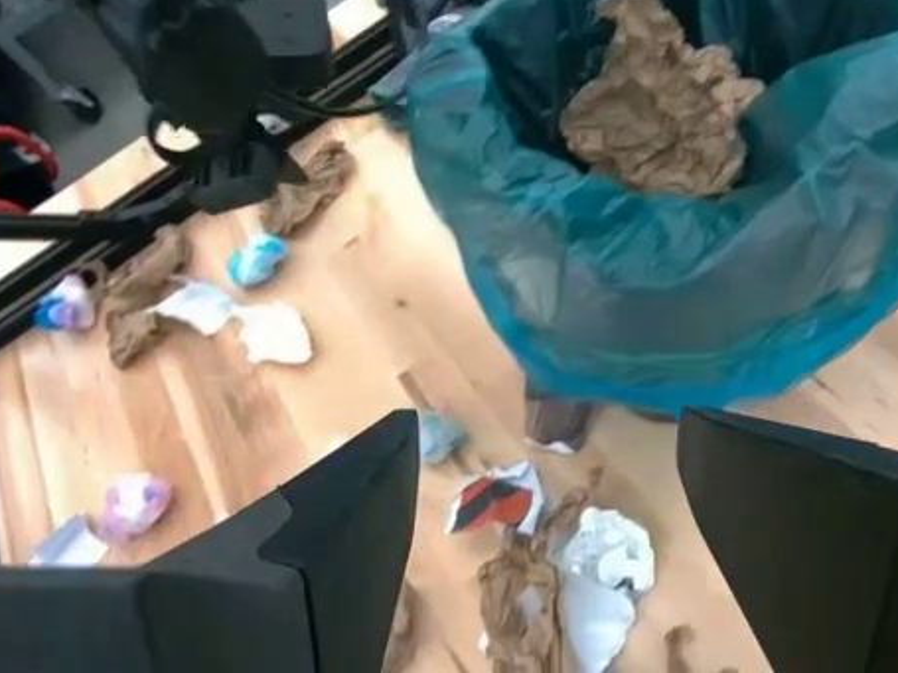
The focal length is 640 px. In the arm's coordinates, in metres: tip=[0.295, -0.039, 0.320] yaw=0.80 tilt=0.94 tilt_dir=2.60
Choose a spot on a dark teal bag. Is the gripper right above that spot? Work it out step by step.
Dark teal bag: at (723, 259)
Spot straight below the gripper: (674, 629)
Offset right in the image ≈ 0.045 m
Offset up in the image ≈ 0.097 m
Image right, in the arm's axes = (cos(yaw), sin(yaw)) = (cos(0.80), sin(0.80)) = (0.697, 0.717)
Image up, in the arm's axes = (-sin(yaw), cos(yaw)) = (-0.717, 0.697)
Move = offset right × image right + offset up × image up = 0.045 × (0.697, 0.717) + 0.097 × (-0.717, 0.697) = (-0.038, 0.100) m
Target = tip + move = (0.295, -0.039) + (-0.038, 0.100) = (0.257, 0.061) m
Distance to move = √((-0.038)² + 0.100²) = 0.107 m
Lined up (within 0.02 m)? 0.107 ≥ 0.02, so no
